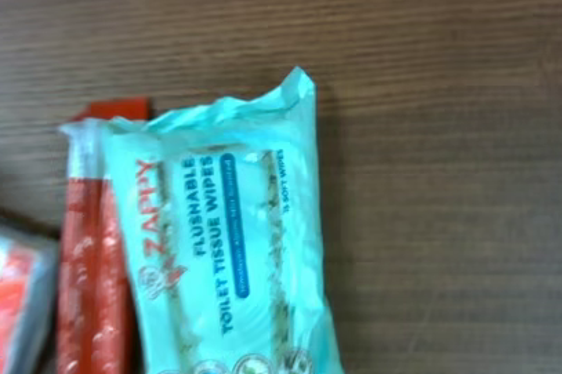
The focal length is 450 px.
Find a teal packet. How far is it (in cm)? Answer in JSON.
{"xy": [214, 163], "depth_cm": 14.8}
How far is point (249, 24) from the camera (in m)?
0.176
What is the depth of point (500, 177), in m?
0.176
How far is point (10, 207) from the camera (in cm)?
18.6
